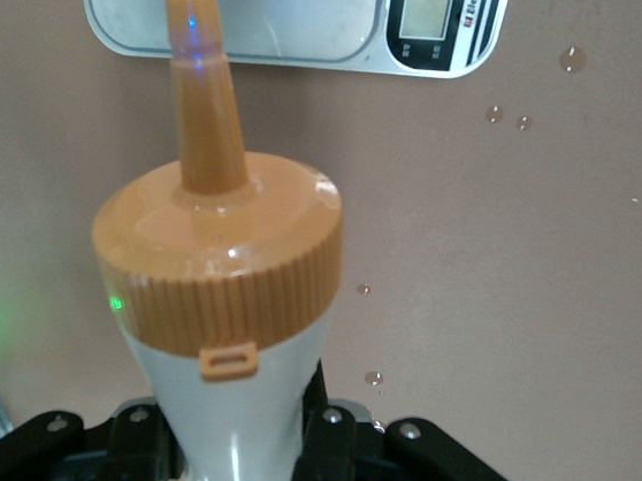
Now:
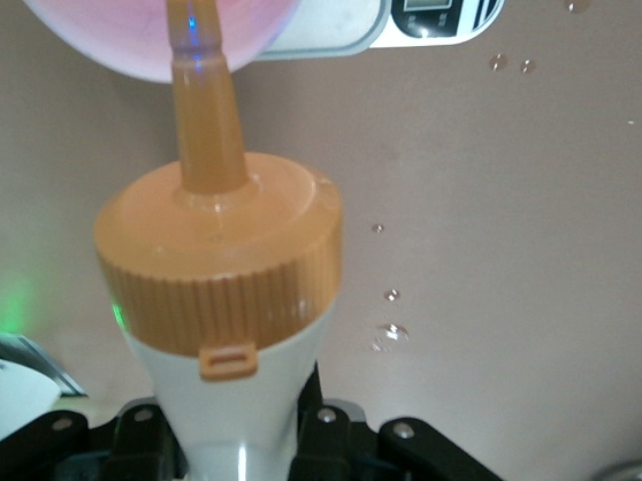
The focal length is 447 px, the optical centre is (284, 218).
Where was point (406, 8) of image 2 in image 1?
[401, 35]
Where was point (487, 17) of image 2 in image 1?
[480, 55]
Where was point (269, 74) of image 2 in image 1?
[269, 97]
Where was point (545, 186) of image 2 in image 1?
[546, 265]
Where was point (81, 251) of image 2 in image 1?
[56, 269]
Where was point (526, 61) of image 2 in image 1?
[523, 118]
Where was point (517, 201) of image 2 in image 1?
[515, 279]
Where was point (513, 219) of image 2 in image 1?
[511, 300]
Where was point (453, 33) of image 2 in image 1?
[447, 68]
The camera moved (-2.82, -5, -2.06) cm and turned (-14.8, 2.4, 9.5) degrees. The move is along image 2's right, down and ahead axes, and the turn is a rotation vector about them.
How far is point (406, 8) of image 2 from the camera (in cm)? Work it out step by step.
In image 1: (401, 35)
Lens distortion: small
Corrected for the turn = (401, 35) rotated by (14.8, -2.4, -9.5) degrees = (352, -136)
Parallax in y = -136 - 8 = -144 px
Pixels from centre = -136 - 218 = -354 px
Depth = (focal length * move down - pixels from centre * move ahead) / parallax = (447 * (-5) - (-354) * (-2.06)) / (-144) = (-2235 - 729.24) / (-144) = -2964.24 / (-144) = 20.6 cm
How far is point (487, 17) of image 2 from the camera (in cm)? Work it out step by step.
In image 1: (480, 55)
Lens distortion: small
Corrected for the turn = (480, 55) rotated by (14.8, -2.4, -9.5) degrees = (442, -123)
Parallax in y = -123 - 17 = -140 px
Pixels from centre = -123 - 218 = -341 px
Depth = (focal length * move down - pixels from centre * move ahead) / parallax = (447 * (-5) - (-341) * (-2.06)) / (-140) = (-2235 - 702.46) / (-140) = -2937.46 / (-140) = 21.0 cm
